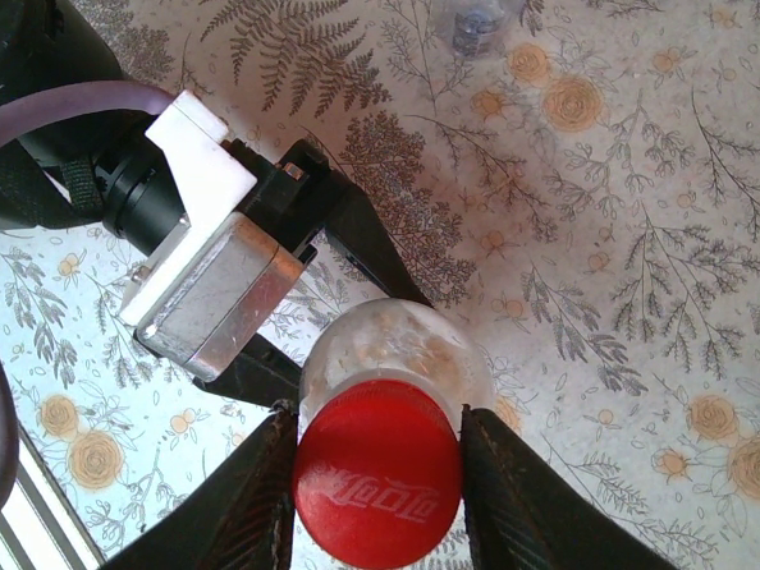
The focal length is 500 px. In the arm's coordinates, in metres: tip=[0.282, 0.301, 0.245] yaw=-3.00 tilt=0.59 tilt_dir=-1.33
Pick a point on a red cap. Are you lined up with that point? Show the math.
Red cap: pixel (378, 462)
Where the gripper would land: (380, 434)
Gap right in the picture ~ 0.000 m
Gap up in the picture ~ -0.003 m
Picture right, in the arm's axes = (cos(yaw), sin(yaw)) = (cos(-3.00), sin(-3.00)) = (-0.990, -0.141)
Picture up, in the arm's axes = (-sin(yaw), cos(yaw)) = (0.141, -0.990)
Move = gap right * picture right + gap up * picture up = 0.000 * (-0.990, -0.141) + (-0.003) * (0.141, -0.990) = (0.000, 0.003) m
Goal = tip + move = (0.282, 0.301) + (0.000, 0.003) = (0.282, 0.304) m
Distance to move = sqrt(0.000**2 + 0.003**2) = 0.003 m
Lined up (within 0.02 m)? 0.003 < 0.02, so yes
